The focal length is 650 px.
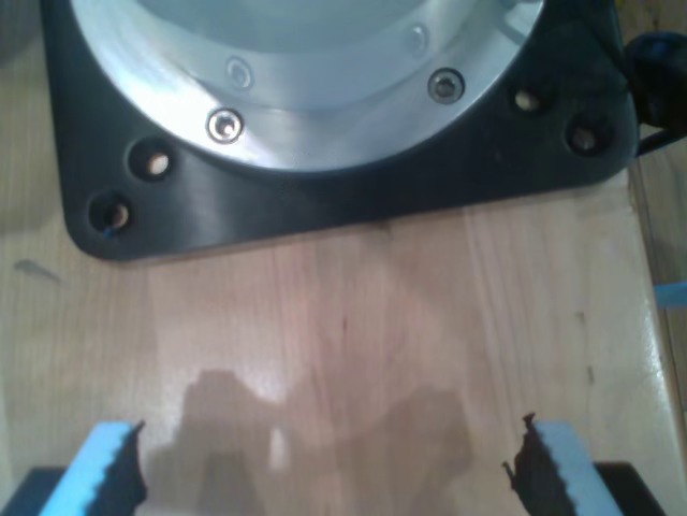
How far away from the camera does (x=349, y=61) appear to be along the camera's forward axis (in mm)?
109

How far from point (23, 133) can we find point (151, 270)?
0.172 ft

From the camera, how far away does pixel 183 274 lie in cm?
17.4

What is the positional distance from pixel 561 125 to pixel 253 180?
0.08m

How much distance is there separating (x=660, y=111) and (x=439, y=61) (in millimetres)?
74

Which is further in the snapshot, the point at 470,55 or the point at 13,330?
the point at 13,330

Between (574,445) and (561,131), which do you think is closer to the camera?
(574,445)

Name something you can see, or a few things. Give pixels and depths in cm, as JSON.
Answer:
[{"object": "black mounting plate", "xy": [344, 192], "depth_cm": 15.6}]

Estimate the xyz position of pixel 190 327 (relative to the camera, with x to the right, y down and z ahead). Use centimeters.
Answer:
(-4.1, 1.7, 17.3)

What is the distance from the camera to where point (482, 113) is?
6.23 inches

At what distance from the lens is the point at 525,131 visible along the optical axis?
16.7 cm

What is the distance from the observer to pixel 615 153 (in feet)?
0.54

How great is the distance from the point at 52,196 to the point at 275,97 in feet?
0.28

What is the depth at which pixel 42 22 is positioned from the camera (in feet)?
0.58

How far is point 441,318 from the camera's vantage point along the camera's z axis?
0.555 feet

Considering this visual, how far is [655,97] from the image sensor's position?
0.542 feet

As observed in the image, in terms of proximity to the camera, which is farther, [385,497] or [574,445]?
[385,497]

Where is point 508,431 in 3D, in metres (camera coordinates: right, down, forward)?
(0.041, 0.043, 0.167)
